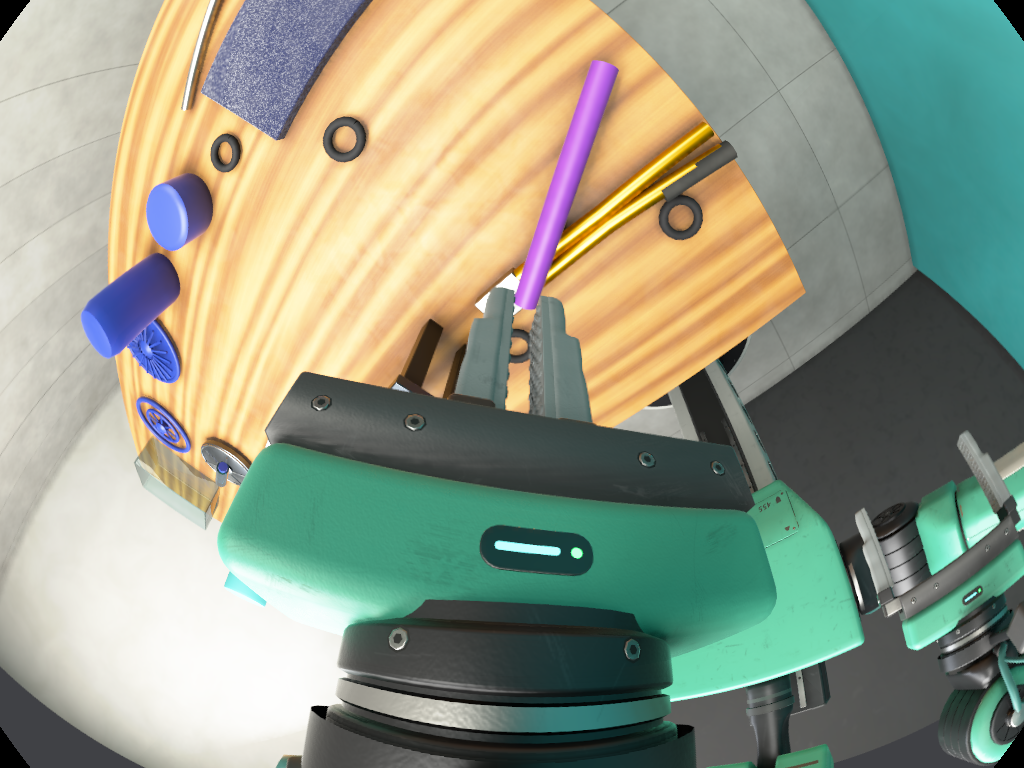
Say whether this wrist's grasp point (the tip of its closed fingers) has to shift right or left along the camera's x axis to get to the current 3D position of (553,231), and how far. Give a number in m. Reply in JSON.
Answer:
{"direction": "right", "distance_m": 0.037}

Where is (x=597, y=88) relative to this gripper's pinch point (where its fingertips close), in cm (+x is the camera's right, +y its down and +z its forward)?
(7.5, -24.5, 10.3)

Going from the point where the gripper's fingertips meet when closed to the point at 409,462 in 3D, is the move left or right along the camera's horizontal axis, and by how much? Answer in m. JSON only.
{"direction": "left", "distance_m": 0.024}

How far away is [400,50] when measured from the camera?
0.858ft

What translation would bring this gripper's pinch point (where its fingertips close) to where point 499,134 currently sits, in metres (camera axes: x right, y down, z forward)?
(-0.018, -0.228, 0.165)

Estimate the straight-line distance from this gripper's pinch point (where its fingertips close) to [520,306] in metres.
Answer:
0.25

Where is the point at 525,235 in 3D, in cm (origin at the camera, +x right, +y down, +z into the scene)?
(1.5, -17.0, 40.3)

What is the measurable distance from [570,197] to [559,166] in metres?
0.03

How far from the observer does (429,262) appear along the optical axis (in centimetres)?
43.1

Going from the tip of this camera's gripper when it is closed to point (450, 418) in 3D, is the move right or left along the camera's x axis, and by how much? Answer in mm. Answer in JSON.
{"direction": "left", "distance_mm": 18}

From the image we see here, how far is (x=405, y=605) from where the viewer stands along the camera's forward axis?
1.82 inches

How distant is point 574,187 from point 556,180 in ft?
0.06

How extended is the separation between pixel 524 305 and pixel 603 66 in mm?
271

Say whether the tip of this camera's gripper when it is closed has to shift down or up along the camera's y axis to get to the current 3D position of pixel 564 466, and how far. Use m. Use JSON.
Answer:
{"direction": "down", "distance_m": 0.048}

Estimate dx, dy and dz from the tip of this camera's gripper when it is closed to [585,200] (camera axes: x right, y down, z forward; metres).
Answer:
(0.076, -0.170, 0.208)

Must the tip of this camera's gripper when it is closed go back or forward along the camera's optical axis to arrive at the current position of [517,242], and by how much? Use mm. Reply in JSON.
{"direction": "forward", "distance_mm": 248}

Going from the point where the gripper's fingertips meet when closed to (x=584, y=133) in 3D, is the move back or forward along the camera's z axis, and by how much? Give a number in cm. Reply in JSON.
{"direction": "forward", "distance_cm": 13.2}

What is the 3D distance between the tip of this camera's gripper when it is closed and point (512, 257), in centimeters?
28.6

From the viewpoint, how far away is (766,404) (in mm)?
1440

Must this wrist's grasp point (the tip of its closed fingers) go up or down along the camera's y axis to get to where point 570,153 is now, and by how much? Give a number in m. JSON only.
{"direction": "up", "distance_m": 0.190}
